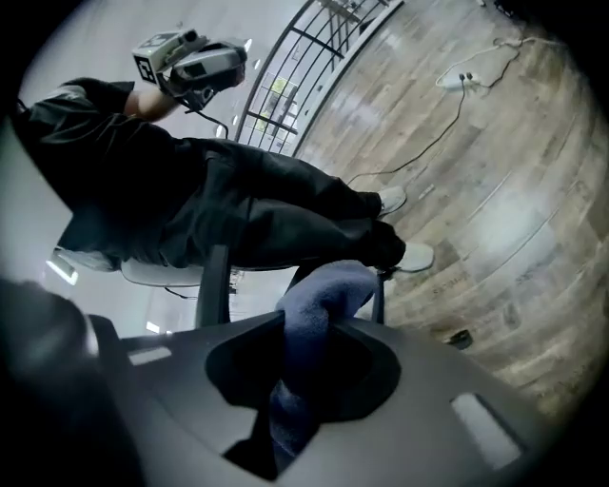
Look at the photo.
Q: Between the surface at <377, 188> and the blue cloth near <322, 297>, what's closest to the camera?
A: blue cloth near <322, 297>
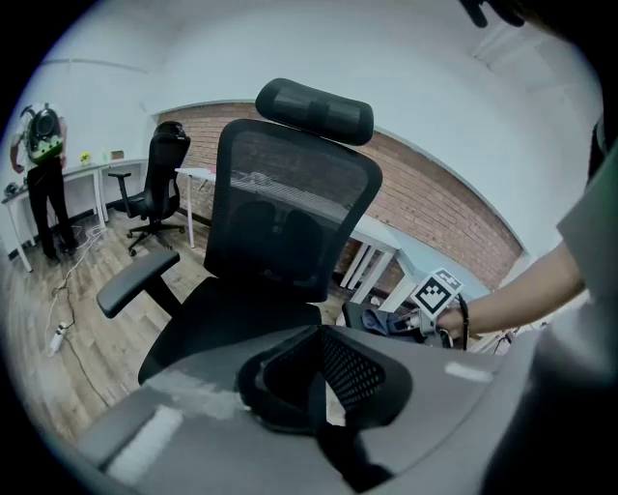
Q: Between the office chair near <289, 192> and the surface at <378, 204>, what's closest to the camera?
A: office chair near <289, 192>
